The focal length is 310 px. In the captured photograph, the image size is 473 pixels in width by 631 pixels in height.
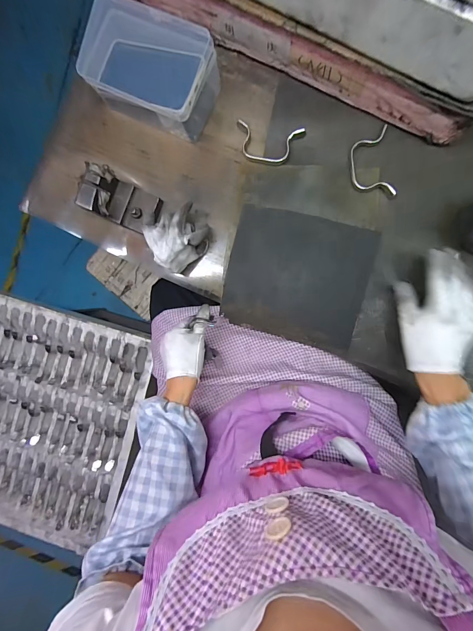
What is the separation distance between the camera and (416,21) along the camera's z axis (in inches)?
12.14

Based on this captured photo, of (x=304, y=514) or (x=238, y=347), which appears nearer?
(x=304, y=514)

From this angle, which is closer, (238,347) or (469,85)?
(469,85)

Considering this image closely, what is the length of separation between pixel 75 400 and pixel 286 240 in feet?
2.101

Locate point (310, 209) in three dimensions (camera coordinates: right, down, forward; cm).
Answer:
(11.1, -15.8, 46.5)

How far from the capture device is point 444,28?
30.2 centimetres

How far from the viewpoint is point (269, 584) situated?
0.195 meters

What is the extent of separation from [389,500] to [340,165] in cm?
43.8

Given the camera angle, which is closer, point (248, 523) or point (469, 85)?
point (248, 523)

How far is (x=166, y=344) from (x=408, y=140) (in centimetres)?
46.3

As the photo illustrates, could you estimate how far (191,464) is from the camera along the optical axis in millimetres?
436

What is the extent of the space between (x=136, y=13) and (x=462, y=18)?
1.348 feet

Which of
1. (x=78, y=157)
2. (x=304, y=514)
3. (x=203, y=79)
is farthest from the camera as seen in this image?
(x=78, y=157)

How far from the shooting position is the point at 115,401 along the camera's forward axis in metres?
0.770

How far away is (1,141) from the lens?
1505 millimetres

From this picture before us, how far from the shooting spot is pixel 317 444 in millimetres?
389

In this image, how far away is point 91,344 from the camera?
0.768 metres

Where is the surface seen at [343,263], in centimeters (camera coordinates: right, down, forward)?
(15.9, -7.7, 46.3)

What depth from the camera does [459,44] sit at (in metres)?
0.307

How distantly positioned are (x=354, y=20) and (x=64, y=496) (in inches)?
42.25

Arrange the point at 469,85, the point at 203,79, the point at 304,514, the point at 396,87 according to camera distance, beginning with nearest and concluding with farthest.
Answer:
1. the point at 304,514
2. the point at 469,85
3. the point at 396,87
4. the point at 203,79

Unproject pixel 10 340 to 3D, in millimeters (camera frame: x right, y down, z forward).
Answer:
(-594, 65, 816)

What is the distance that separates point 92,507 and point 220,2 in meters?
1.041
